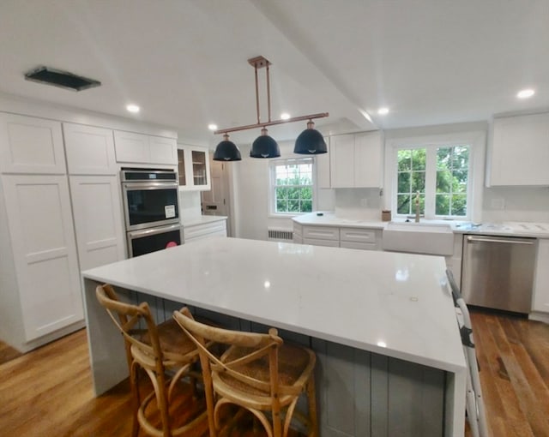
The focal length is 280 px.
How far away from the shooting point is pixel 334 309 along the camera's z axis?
117 cm

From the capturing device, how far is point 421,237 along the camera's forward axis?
10.3 ft

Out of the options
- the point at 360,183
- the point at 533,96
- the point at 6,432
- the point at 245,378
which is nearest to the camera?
the point at 245,378

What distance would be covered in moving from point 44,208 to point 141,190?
3.05 feet

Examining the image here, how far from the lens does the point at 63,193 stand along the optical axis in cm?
257

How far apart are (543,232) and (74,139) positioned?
180 inches

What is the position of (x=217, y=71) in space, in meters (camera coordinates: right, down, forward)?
(-0.39, -1.01, 1.92)

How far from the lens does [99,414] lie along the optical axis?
1749 millimetres

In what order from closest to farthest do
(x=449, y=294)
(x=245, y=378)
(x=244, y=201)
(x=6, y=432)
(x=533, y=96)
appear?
(x=245, y=378), (x=449, y=294), (x=6, y=432), (x=533, y=96), (x=244, y=201)

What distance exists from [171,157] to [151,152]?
0.31 metres

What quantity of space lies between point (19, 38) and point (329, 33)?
1.60 m

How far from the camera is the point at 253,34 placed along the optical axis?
52.7 inches

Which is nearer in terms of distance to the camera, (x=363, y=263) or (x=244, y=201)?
(x=363, y=263)

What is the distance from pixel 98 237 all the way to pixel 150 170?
0.99 metres

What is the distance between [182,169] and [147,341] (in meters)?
3.01

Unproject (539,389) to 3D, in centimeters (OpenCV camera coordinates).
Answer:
(176, 114, 186)

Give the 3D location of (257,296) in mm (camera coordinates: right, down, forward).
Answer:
(-79, 369, 1321)

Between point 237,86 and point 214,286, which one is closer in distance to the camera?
point 214,286

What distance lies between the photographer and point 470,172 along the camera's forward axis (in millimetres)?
3518

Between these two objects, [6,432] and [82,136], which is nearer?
[6,432]

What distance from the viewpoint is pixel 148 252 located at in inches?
132

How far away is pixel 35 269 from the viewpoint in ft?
7.95

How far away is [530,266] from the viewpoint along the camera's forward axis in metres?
2.74
